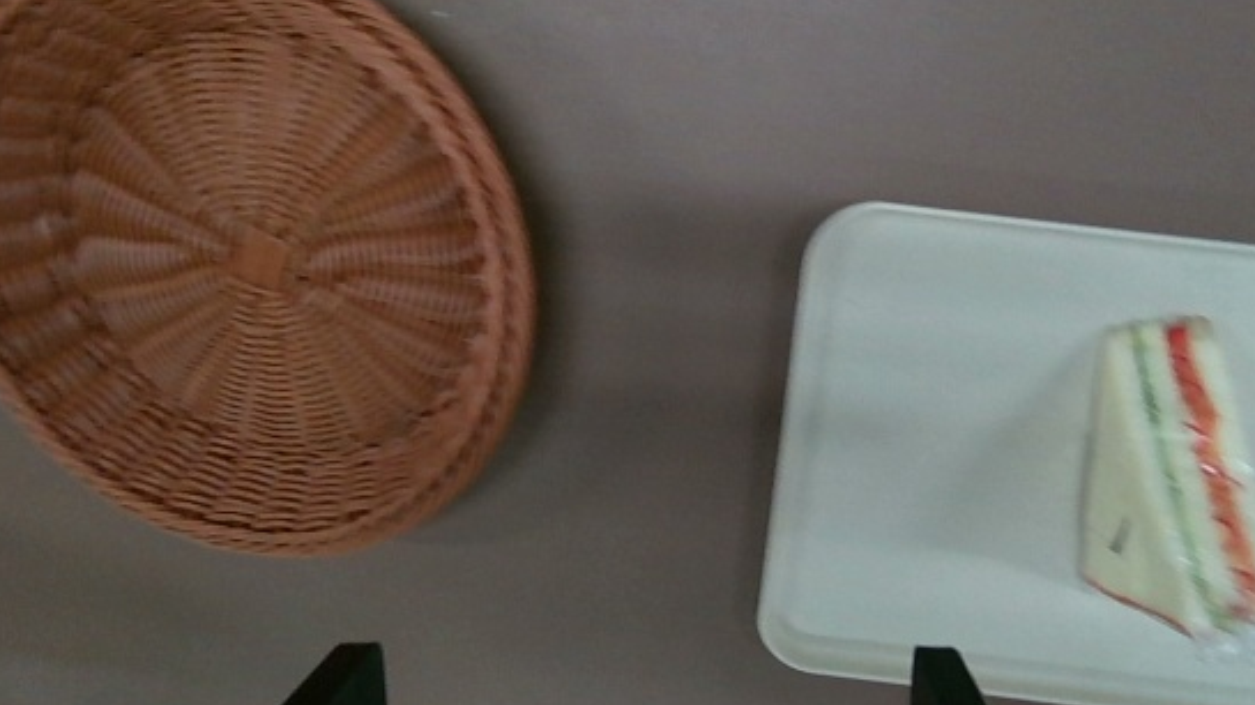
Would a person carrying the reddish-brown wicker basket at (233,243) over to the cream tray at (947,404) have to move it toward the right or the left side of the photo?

Right.

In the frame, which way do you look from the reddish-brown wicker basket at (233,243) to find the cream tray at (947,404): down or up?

Down.

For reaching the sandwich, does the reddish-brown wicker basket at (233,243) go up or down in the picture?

Down.

